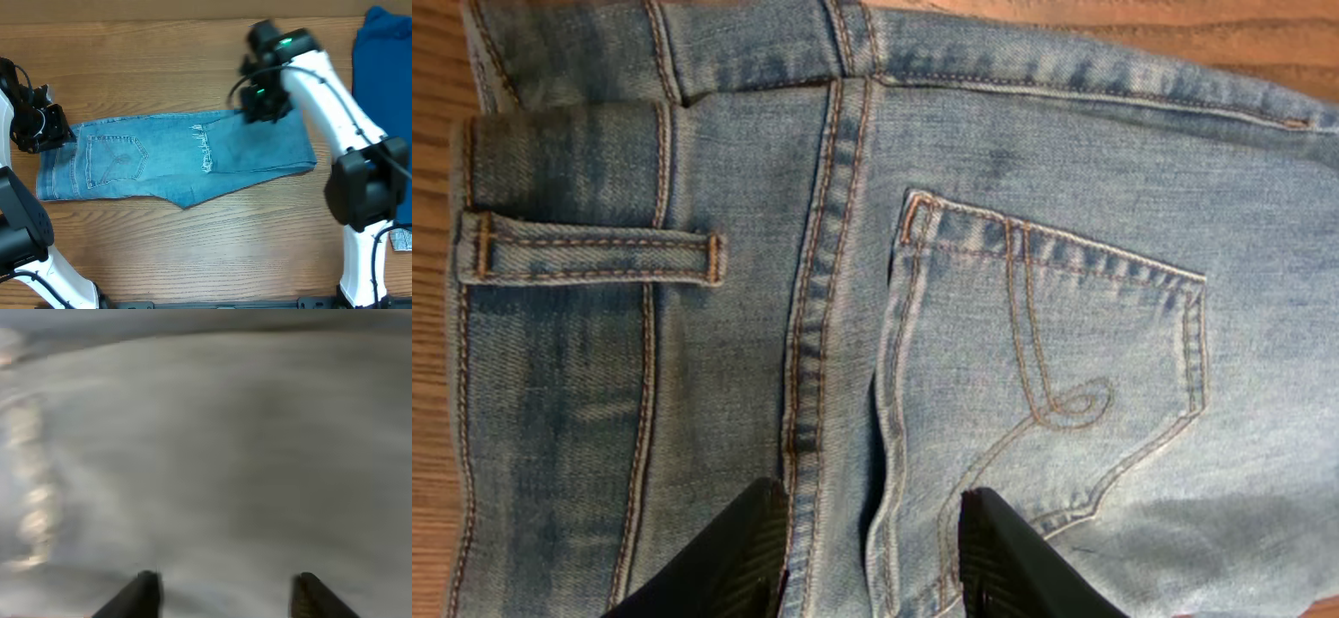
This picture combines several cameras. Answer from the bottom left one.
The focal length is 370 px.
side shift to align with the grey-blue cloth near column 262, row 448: right: 1.9 centimetres
